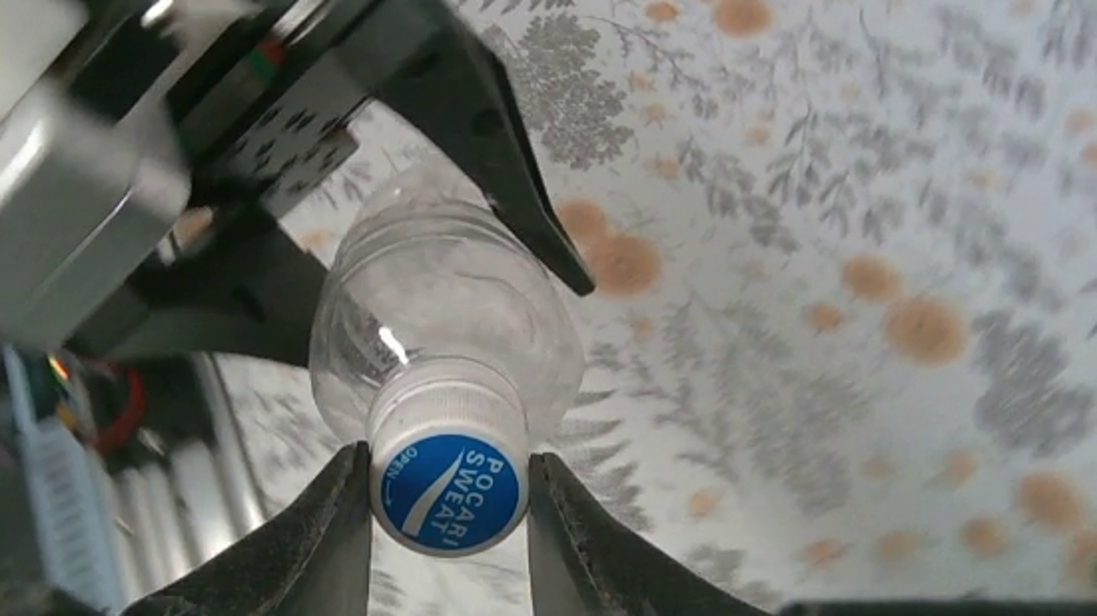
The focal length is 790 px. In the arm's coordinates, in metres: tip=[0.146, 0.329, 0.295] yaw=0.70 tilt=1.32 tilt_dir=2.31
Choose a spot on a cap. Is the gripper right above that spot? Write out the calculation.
Cap: pixel (447, 417)
Spot straight below the gripper: (453, 464)
Offset right in the image ≈ 0.001 m
Offset up in the image ≈ 0.006 m
Image right, in the arm's axes = (cos(yaw), sin(yaw)) = (cos(0.70), sin(0.70)) = (0.765, 0.644)
Image up, in the arm's axes = (-sin(yaw), cos(yaw)) = (-0.644, 0.765)
Move = offset right × image right + offset up × image up = 0.001 × (0.765, 0.644) + 0.006 × (-0.644, 0.765) = (-0.003, 0.005) m
New position = tip + move = (0.146, 0.329) + (-0.003, 0.005) = (0.143, 0.334) m
Length of the move = √((-0.003)² + 0.005²) = 0.006 m
Lined up (within 0.02 m)? 0.006 < 0.02, so yes
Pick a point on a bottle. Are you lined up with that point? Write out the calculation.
Bottle: pixel (447, 355)
Spot straight below the gripper: (453, 464)
Offset right in the image ≈ -0.001 m
Offset up in the image ≈ 0.025 m
Image right, in the arm's axes = (cos(yaw), sin(yaw)) = (cos(0.70), sin(0.70)) = (0.765, 0.644)
Image up, in the arm's axes = (-sin(yaw), cos(yaw)) = (-0.644, 0.765)
Move = offset right × image right + offset up × image up = -0.001 × (0.765, 0.644) + 0.025 × (-0.644, 0.765) = (-0.017, 0.018) m
New position = tip + move = (0.146, 0.329) + (-0.017, 0.018) = (0.129, 0.347) m
Length of the move = √((-0.017)² + 0.018²) = 0.025 m
Lined up (within 0.02 m)? 0.025 ≥ 0.02, so no
